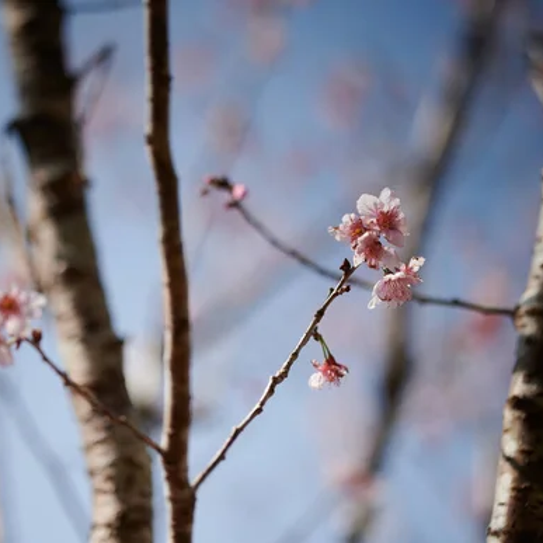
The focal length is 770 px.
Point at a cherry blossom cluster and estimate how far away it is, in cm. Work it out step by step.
Location: (376, 251)
Opposite edges: (364, 195), (400, 303)
Size in the image = sqrt((400 - 364)**2 + (303 - 195)**2) = 114 px
Real size ~ 5.7 cm
Distance = focal length * real size / size in the image = 770 * 5.7 / 114 = 38.5 cm
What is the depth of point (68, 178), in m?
0.550
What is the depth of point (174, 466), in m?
0.394
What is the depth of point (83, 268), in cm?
52.4
